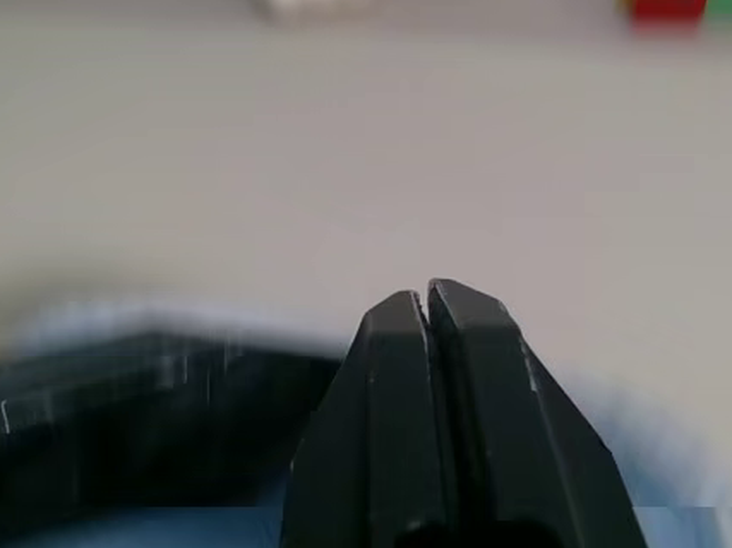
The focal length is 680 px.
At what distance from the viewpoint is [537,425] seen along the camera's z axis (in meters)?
0.064

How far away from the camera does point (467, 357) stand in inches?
2.80

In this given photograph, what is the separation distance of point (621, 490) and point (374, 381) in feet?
0.084

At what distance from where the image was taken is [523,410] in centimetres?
6.5

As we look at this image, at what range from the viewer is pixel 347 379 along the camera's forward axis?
0.248 ft

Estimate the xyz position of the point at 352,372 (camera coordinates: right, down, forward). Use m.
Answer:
(-0.001, 0.011, 0.077)

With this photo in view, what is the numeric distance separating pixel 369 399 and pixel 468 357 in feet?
0.038

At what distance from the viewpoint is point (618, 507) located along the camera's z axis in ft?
0.200

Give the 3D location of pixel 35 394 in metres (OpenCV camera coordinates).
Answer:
(-0.044, 0.016, 0.090)

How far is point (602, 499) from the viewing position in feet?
0.201

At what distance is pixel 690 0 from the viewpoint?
40.8 centimetres

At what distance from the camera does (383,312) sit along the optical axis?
8.8cm

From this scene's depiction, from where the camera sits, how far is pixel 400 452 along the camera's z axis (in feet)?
0.205

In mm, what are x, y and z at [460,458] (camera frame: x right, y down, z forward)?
(9, 18, 65)
